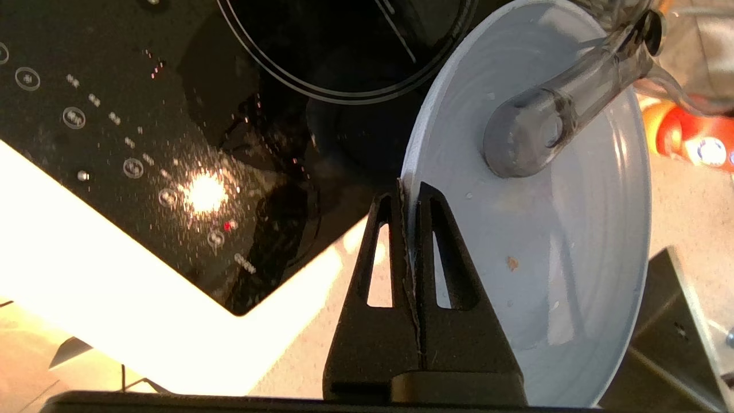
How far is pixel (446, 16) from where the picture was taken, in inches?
11.1 inches
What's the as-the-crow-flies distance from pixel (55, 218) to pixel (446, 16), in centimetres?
32.3 centimetres
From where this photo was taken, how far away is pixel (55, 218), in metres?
0.267 metres
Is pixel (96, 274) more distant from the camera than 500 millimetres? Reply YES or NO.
NO
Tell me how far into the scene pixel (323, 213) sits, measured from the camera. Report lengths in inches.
12.5 inches
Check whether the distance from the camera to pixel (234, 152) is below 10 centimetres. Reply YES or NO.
NO
